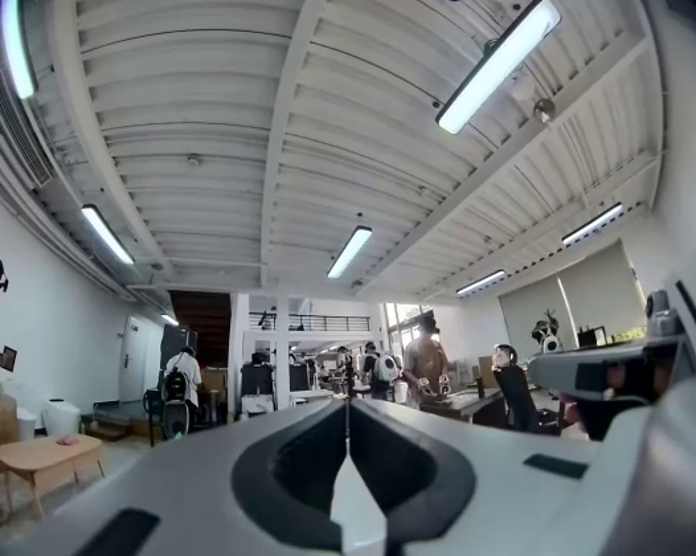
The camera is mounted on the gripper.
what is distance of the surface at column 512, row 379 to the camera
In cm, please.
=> 115.3 cm.
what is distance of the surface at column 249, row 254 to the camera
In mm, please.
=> 2797 mm.
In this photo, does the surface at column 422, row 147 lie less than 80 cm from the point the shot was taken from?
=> Nope.
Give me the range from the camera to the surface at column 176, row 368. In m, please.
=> 1.748 m.
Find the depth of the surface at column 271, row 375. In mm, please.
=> 3155 mm.
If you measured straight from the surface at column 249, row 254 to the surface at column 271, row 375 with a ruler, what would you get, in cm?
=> 211.2 cm.
